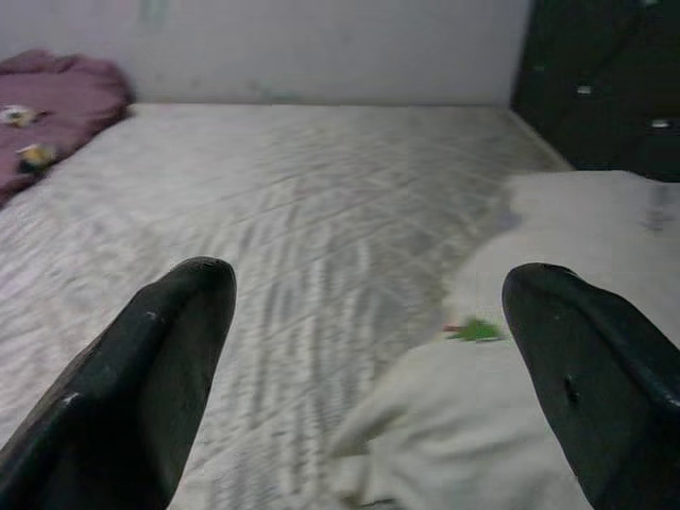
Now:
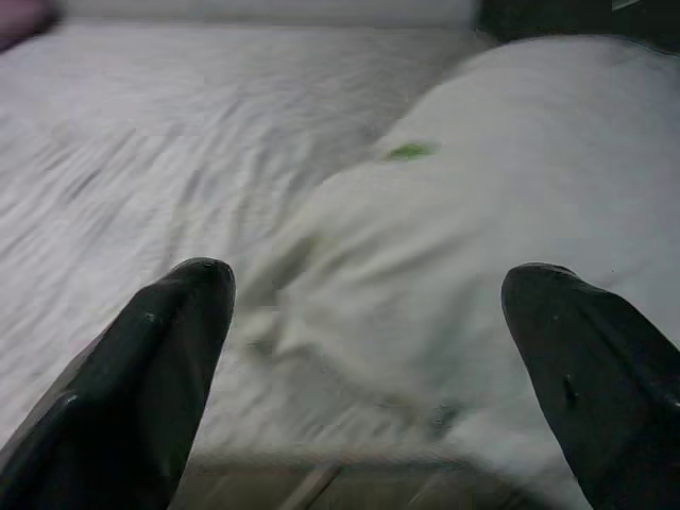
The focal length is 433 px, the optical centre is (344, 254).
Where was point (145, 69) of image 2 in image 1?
[213, 160]
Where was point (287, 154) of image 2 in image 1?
[351, 267]
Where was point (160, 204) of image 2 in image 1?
[245, 324]
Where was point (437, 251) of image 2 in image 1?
[510, 444]
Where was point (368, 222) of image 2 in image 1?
[449, 405]
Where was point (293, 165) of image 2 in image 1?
[358, 280]
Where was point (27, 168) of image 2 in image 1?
[127, 279]
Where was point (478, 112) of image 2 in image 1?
hidden
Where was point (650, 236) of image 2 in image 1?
out of view
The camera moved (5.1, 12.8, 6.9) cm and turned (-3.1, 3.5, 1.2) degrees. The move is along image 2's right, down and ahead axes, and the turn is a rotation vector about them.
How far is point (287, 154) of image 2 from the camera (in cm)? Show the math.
In image 1: (351, 267)
Lens distortion: small
Corrected for the turn = (351, 267) rotated by (3.1, -3.5, -1.2) degrees = (325, 244)
Disparity in y = 244 - 154 = 90 px
Pixels from centre = 244 - 254 = -10 px
Depth = (focal length * move down - pixels from centre * move ahead) / disparity = (433 * 12.8 - (-10) * 6.9) / 90 = (5542.4 - (-69)) / 90 = 5611.4 / 90 = 62.3 cm
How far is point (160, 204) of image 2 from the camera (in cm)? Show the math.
In image 1: (245, 324)
Lens distortion: small
Corrected for the turn = (245, 324) rotated by (3.1, -3.5, -1.2) degrees = (219, 303)
Disparity in y = 303 - 204 = 99 px
Pixels from centre = 303 - 254 = 49 px
Depth = (focal length * move down - pixels from centre * move ahead) / disparity = (433 * 12.8 - 49 * 6.9) / 99 = (5542.4 - 338.1) / 99 = 5204.3 / 99 = 52.6 cm
